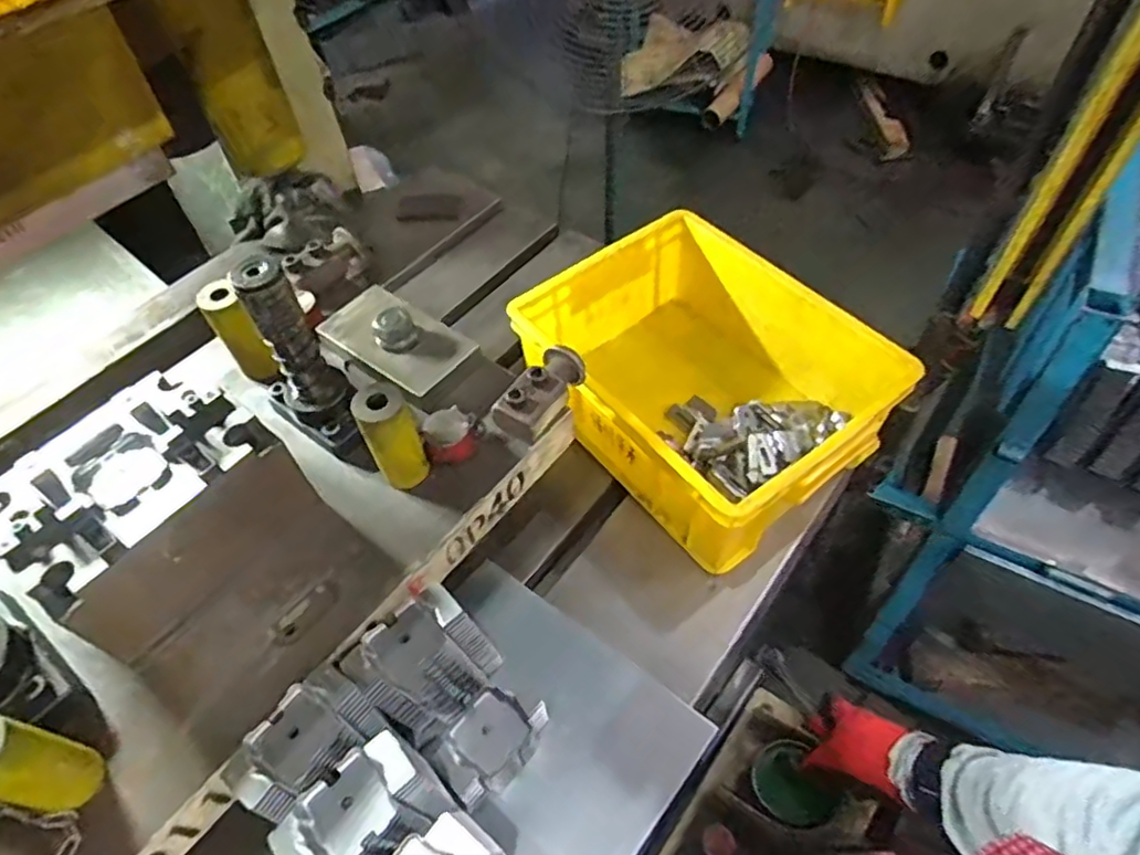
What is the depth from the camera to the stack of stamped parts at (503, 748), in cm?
54.8
